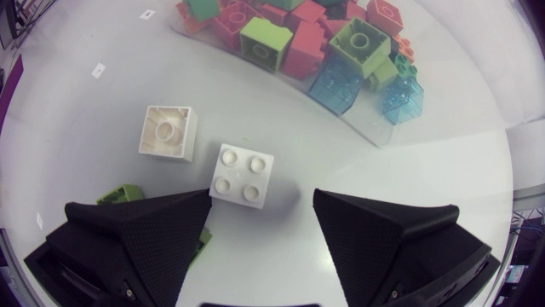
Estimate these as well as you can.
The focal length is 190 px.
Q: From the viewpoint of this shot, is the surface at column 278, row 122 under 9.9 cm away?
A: Nope
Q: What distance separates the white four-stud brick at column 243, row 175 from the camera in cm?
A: Around 10.7 cm
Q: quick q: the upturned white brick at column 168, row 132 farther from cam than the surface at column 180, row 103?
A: Nope
